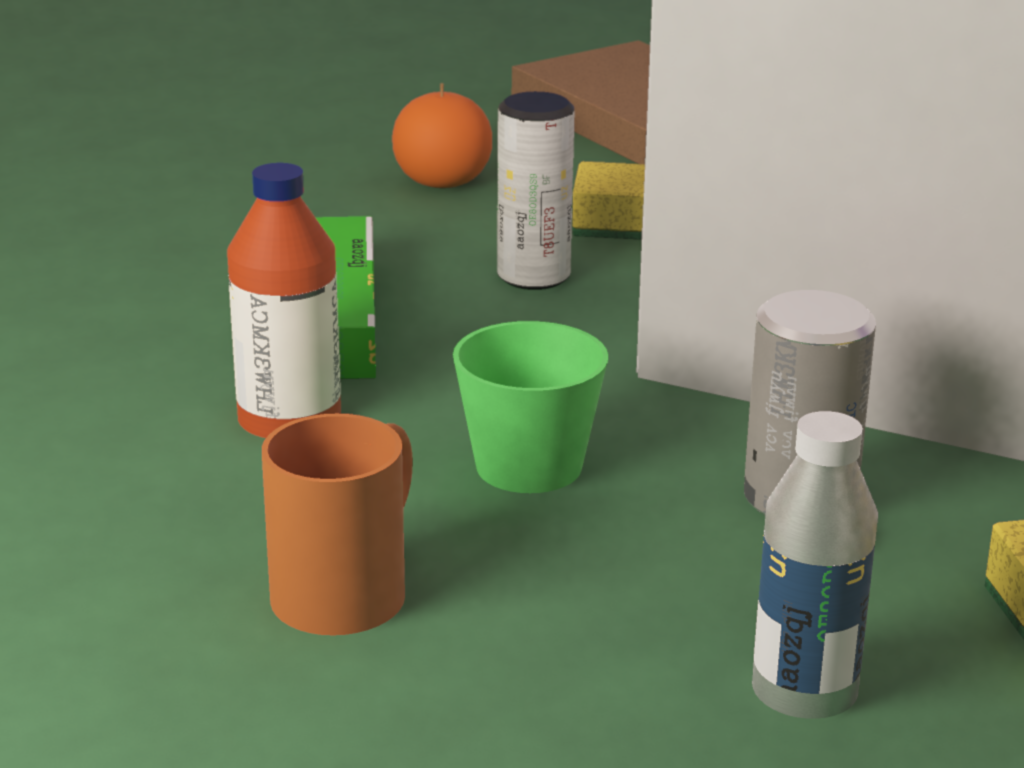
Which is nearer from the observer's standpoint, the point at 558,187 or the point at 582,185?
the point at 558,187

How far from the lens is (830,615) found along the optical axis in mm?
929

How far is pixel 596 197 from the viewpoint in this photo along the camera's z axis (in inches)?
57.96

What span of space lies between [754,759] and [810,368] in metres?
0.238

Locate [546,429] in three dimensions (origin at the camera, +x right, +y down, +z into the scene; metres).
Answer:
(0.020, 0.026, 1.119)

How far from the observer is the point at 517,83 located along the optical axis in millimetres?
1750

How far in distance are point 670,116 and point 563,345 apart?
15.6cm

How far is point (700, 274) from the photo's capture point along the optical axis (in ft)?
4.032

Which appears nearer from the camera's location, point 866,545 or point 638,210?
point 866,545

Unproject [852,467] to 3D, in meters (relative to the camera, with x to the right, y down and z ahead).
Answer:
(0.159, 0.039, 0.913)

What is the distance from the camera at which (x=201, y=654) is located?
100.0 cm

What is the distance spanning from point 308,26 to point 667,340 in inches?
32.81

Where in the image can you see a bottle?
(816,574)

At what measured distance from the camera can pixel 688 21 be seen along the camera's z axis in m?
1.161

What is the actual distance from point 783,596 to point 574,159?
0.764 meters

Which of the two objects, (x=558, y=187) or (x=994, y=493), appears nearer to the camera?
(x=994, y=493)

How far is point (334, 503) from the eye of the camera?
98.0cm

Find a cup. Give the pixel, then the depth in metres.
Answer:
(530,420), 1.114 metres

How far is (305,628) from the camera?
101.8 centimetres
